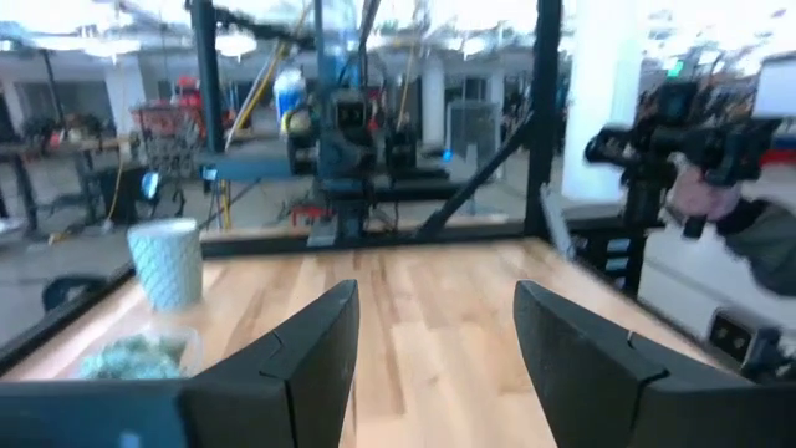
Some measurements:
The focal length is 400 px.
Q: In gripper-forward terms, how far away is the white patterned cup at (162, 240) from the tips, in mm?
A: Something like 307 millimeters.
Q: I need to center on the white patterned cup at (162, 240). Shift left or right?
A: Left, judging by the image.
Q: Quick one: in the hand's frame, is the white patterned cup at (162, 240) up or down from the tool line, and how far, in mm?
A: Move 106 millimeters down.
